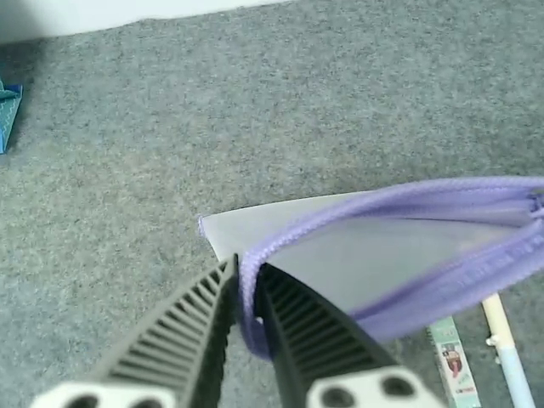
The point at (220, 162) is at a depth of 13.7 inches.
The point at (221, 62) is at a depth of 15.5 inches.
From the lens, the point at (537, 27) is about 15.2 inches away.
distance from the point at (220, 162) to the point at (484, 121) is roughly 9.5 inches
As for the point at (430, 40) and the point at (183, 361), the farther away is the point at (430, 40).
